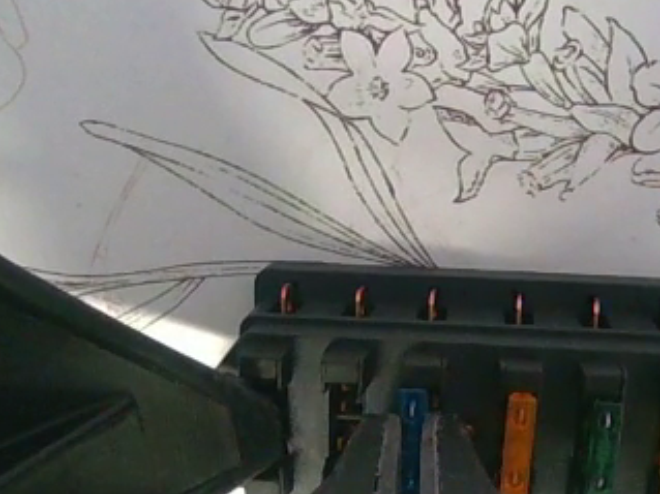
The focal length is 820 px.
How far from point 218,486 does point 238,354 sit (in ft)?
0.09

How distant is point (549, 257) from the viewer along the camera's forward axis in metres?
0.17

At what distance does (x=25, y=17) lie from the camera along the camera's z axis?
0.604 feet

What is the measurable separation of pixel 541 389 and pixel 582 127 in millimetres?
57

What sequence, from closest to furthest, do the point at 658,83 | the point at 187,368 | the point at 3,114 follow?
the point at 187,368
the point at 658,83
the point at 3,114

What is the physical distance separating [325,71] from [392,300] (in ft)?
0.16

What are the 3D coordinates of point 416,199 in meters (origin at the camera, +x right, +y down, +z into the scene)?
(0.019, -0.010, 0.174)

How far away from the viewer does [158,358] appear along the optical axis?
0.429ft

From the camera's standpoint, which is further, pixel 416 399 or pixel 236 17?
pixel 236 17

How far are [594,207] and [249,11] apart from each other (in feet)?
0.27

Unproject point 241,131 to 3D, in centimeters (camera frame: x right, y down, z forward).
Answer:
(-1.8, -2.4, 17.9)

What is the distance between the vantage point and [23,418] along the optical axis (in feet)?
0.38

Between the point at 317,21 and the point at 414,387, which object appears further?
the point at 317,21

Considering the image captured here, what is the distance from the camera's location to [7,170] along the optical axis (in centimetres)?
19.0

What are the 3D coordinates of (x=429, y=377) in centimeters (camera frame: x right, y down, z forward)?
(1.9, 2.4, 14.9)

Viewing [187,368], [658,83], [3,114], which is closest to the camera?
[187,368]

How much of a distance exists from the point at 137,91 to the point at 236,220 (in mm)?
34

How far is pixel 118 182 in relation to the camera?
0.610ft

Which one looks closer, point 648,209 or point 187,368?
point 187,368

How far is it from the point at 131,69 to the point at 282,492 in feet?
0.31

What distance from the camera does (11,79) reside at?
0.612 ft

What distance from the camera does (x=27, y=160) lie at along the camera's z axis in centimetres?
18.9

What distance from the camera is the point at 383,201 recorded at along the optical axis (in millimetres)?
176
